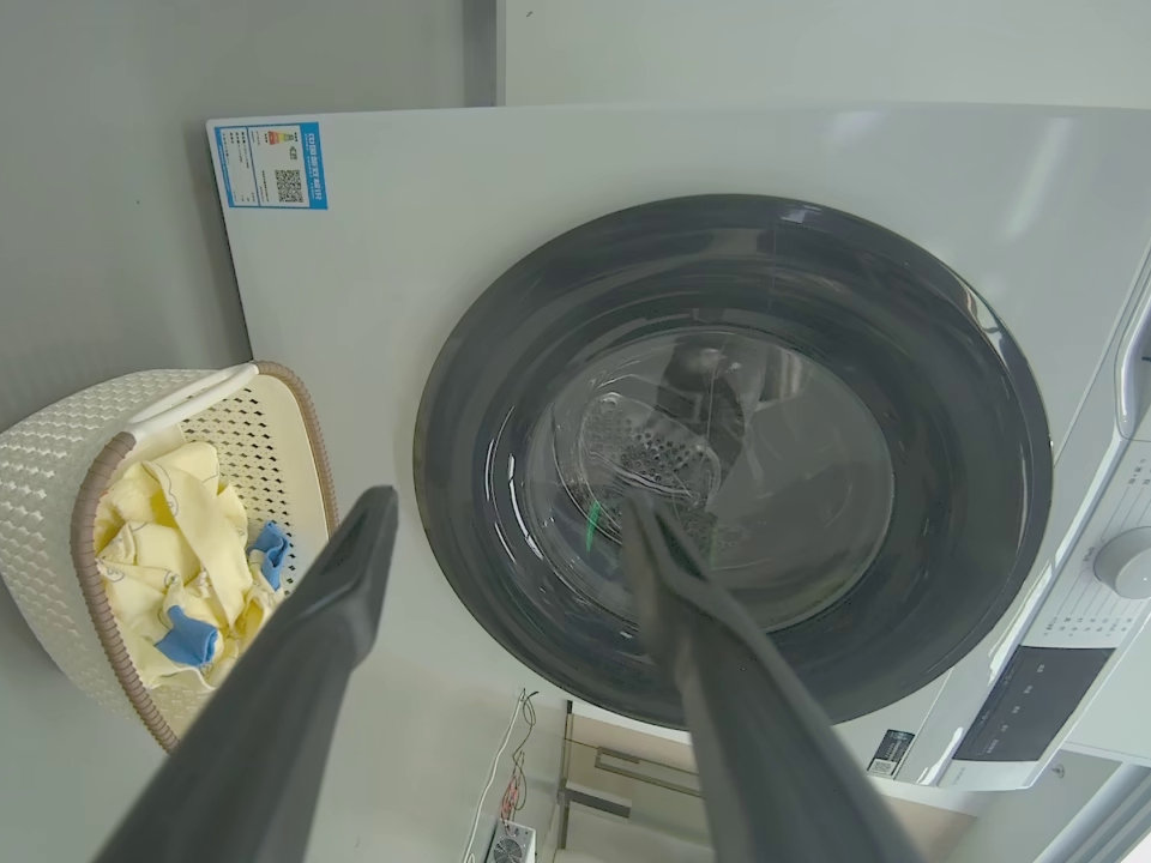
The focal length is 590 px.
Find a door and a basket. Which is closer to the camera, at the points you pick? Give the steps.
Door: at (484, 396), depth ≈ 49.3 cm
Basket: at (29, 478), depth ≈ 32.9 cm
Compare the depths: 32.9 < 49.3
Closer: basket
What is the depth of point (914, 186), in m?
0.365
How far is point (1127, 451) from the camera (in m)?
0.395
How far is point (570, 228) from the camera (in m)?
0.438
